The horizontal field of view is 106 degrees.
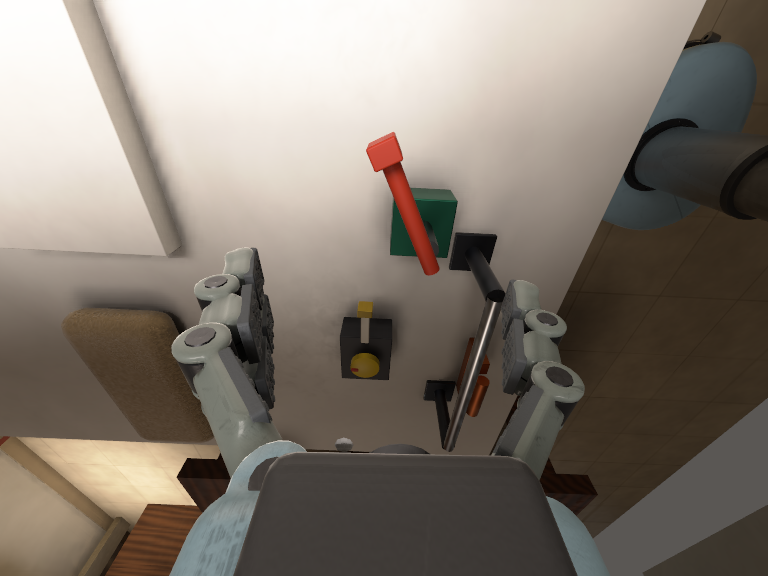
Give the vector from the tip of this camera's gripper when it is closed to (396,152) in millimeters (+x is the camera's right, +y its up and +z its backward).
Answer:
(9, 111, -89)

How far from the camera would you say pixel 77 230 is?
454mm

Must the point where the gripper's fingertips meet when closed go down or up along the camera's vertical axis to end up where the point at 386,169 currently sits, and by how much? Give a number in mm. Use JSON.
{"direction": "up", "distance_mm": 108}

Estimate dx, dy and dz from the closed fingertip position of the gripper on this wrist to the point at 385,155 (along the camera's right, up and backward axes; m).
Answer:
(0.000, 0.109, -0.090)

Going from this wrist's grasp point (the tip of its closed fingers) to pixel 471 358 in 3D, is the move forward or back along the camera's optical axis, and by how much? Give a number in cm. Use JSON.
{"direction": "forward", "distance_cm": 30.8}

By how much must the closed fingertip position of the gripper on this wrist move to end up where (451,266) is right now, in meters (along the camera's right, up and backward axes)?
(0.120, 0.040, -0.373)

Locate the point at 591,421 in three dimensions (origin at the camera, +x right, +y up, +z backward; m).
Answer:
(1.451, -0.933, -2.029)

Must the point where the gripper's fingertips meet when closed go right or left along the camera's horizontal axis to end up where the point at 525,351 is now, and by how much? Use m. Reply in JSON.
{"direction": "right", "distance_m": 0.048}

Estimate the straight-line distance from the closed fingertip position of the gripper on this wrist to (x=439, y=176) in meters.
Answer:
0.35

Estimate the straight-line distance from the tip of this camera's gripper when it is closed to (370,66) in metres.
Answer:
0.36

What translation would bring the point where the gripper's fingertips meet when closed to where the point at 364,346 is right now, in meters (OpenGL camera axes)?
(-0.039, -0.111, -0.414)

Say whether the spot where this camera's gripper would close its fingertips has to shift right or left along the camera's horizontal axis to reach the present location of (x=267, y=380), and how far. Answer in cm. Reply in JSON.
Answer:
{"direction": "left", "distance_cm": 4.4}

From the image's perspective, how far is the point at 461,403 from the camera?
508 mm

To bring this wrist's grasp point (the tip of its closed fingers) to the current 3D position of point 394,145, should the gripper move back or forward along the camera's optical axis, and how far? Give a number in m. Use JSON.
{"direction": "forward", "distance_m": 0.086}

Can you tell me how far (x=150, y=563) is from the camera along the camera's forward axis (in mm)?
2567

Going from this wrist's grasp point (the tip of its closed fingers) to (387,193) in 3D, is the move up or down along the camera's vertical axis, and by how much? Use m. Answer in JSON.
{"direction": "up", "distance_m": 0.151}

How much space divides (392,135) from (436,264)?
13.7 centimetres

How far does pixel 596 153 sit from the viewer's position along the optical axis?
421mm
